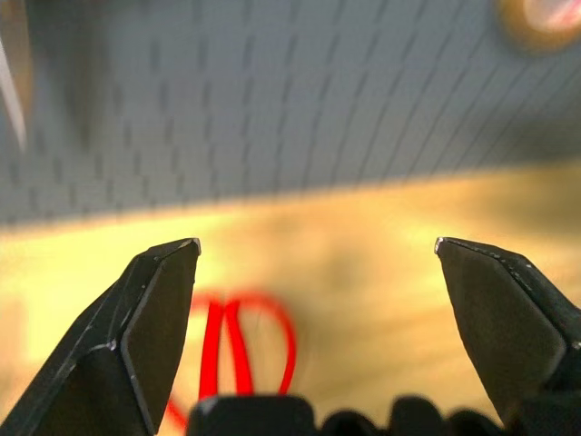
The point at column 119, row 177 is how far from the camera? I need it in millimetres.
252 mm
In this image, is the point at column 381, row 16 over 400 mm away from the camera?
no
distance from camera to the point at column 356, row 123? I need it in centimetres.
26.1 cm
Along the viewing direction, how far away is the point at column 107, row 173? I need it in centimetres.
24.7 cm
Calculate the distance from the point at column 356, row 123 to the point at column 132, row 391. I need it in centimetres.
23.5 cm
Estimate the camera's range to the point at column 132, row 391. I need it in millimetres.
63 mm
